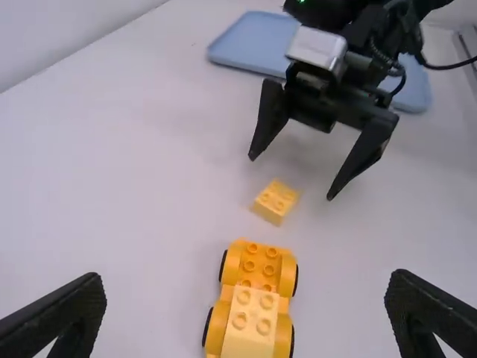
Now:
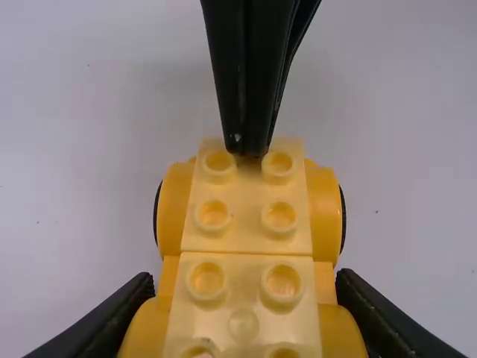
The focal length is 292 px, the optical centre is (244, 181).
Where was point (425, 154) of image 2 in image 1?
[370, 270]
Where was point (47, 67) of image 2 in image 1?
[188, 160]
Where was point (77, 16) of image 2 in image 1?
[207, 127]
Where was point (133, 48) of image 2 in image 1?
[234, 159]
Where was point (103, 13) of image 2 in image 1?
[221, 128]
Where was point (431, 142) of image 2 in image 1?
[376, 264]
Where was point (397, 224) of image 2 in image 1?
[339, 301]
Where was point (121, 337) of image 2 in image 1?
on the gripper
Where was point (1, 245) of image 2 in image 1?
[163, 253]
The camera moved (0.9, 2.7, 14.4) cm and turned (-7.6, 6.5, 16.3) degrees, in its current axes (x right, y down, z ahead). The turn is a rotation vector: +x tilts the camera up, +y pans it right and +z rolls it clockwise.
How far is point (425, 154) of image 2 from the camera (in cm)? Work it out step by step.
Same point in image 1: (370, 270)
Lens distortion: small
Without the rotation = (370, 270) rotated by (7.6, -6.5, -16.3) degrees = (343, 195)
Shift in x = 343 − 425 = -82 px
Pixels from centre = 343 − 244 = 99 px
Depth = (focal length × move right − pixels from centre × move ahead) / shift = (292 × 0.9 − 99 × 14.4) / (-82) = (262.8 − 1425.6) / (-82) = -1162.8 / (-82) = 14.2 cm
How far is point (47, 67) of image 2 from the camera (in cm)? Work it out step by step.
Same point in image 1: (188, 160)
Lens distortion: small
Without the rotation = (188, 160) rotated by (7.6, -6.5, -16.3) degrees = (143, 142)
Shift in x = 143 − 47 = 96 px
Pixels from centre = 143 − 244 = -101 px
Depth = (focal length × move right − pixels from centre × move ahead) / shift = (292 × 0.9 − (-101) × 14.4) / 96 = (262.8 − (-1454.4)) / 96 = 1717.2 / 96 = 17.9 cm
